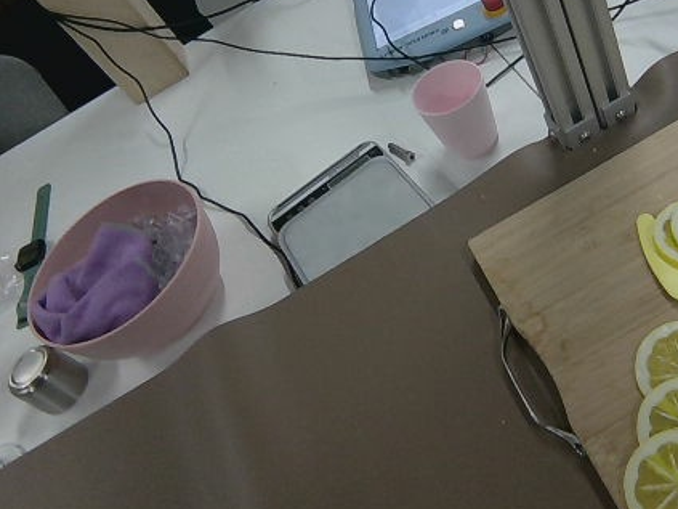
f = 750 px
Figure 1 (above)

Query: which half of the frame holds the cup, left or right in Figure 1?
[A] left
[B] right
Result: [B] right
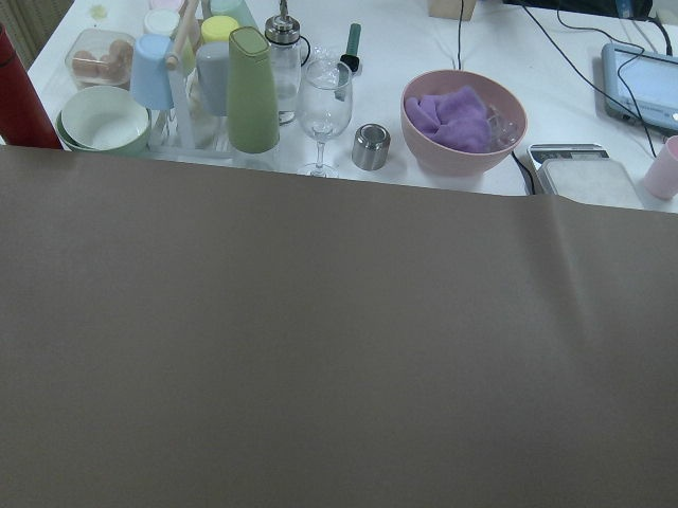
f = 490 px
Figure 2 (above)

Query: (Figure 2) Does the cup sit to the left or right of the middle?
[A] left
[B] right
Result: [A] left
